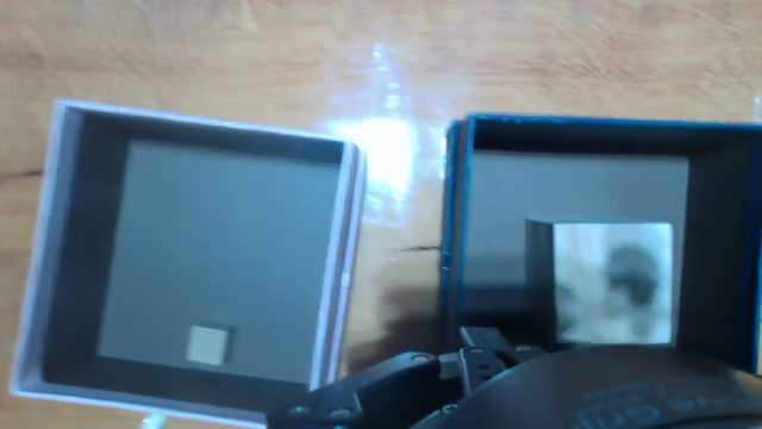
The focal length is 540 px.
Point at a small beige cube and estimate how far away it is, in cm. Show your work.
Pixel: (210, 346)
Endpoints: (188, 342), (226, 349)
Apparent size = sqrt((226 - 188)^2 + (349 - 342)^2) = 39 px
Physical size: about 2.2 cm
Distance from the camera = focal length * physical size / apparent size = 540 * 2.2 / 39 = 30.5 cm
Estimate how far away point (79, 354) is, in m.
0.304
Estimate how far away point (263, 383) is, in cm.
31.6
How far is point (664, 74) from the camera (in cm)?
33.6
